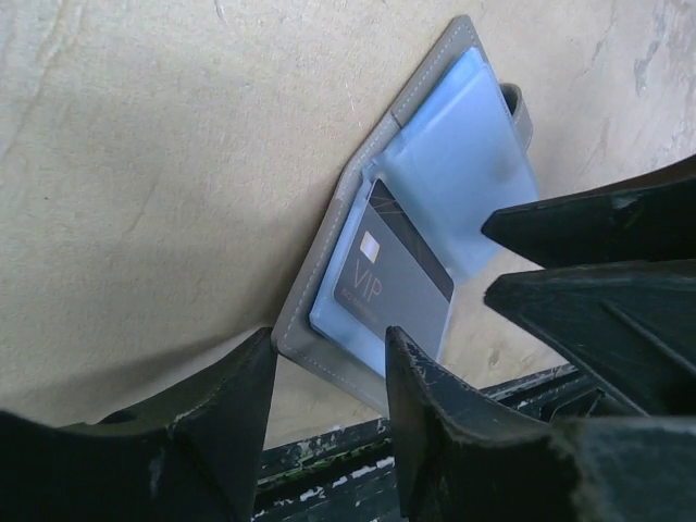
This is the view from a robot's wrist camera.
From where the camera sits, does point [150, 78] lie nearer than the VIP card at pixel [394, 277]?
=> yep
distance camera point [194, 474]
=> Around 7.0 cm.
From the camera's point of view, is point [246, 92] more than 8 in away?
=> nope
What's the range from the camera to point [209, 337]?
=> Close to 14.6 cm.
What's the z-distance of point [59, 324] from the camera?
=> Close to 11.5 cm.
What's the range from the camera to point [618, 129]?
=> About 31.8 cm.
